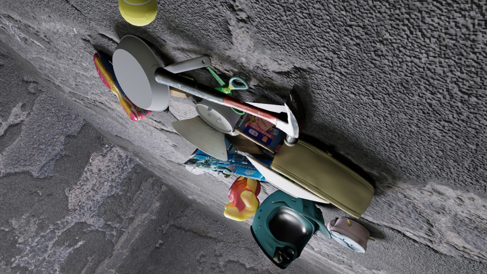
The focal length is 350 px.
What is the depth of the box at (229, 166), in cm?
102.2
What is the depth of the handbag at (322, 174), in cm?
78.5
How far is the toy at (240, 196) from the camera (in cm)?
119.8
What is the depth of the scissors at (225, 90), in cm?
72.6
